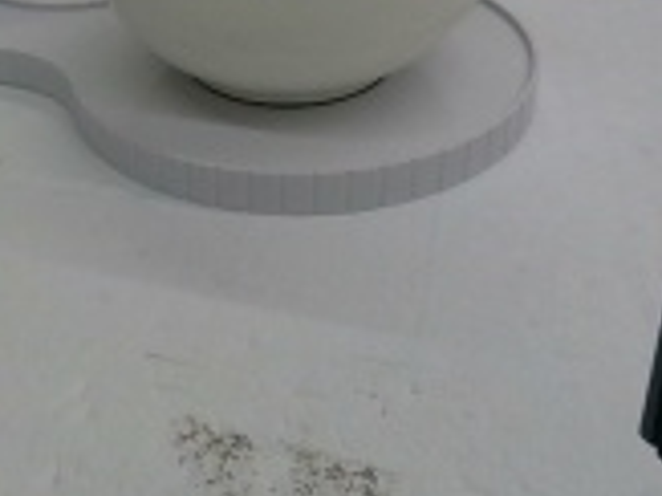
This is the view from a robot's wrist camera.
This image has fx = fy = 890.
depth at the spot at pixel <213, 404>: 8.4 in.
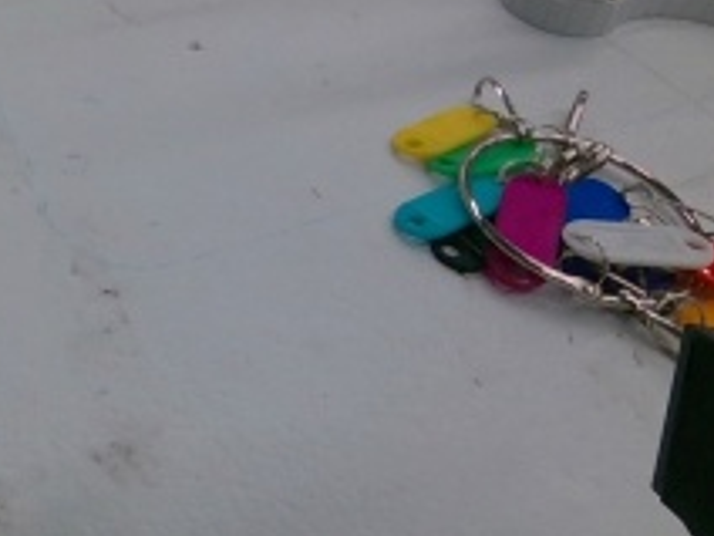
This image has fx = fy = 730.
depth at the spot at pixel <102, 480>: 6.9 in.
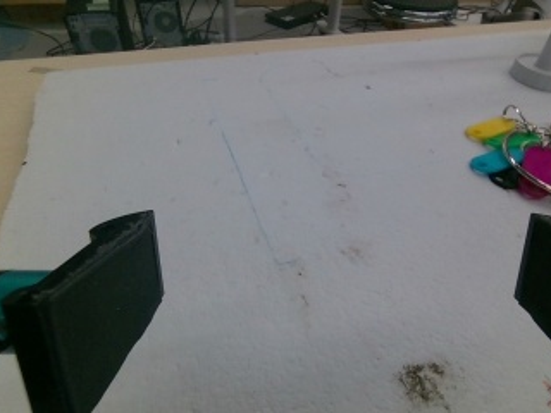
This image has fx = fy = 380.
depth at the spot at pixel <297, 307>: 7.3 in.
